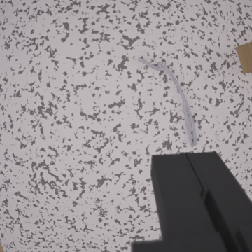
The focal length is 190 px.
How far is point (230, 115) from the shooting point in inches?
8.34

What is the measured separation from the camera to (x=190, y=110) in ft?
0.682

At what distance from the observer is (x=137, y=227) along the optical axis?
22.8 centimetres

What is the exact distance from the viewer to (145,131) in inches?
8.22

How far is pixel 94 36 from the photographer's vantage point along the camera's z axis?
0.190 m

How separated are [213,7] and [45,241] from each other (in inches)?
15.01

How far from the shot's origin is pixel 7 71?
0.621 ft

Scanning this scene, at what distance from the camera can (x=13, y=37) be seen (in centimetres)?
18.3

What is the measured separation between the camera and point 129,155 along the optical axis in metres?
0.212

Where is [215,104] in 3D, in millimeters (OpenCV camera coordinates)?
(104, -25, 208)

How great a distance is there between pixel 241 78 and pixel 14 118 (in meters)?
0.273

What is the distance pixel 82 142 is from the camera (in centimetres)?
20.7

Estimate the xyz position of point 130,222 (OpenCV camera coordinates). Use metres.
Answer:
(0.006, 0.123, 0.226)

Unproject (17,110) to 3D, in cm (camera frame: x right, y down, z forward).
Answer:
(-12.2, -1.8, 19.7)
